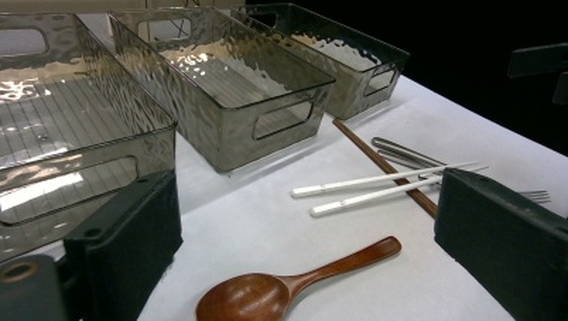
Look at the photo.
- How far back from the lens is the surface at (468,202) (m)? Return JSON.
- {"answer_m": 0.079}
- How far back from the lens is the surface at (243,164) (m)? Return JSON.
- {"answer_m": 0.318}
- How far back from the lens is the surface at (221,214) (m)? Return JSON.
- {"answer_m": 0.270}
- How far back from the lens is the surface at (214,300) (m)? Return JSON.
- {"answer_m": 0.197}
- How far back from the lens is the surface at (392,74) (m)? Return JSON.
- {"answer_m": 0.457}
- How far back from the lens is the surface at (407,304) (m)? Return JSON.
- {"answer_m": 0.237}
- Tell me how far it is between the surface at (221,214) and the surface at (407,304). I need it in m. Return JSON.
- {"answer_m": 0.168}
- How far away does the surface at (283,57) sit from the point where this was shot (m)? Return JSON.
- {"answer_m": 0.397}
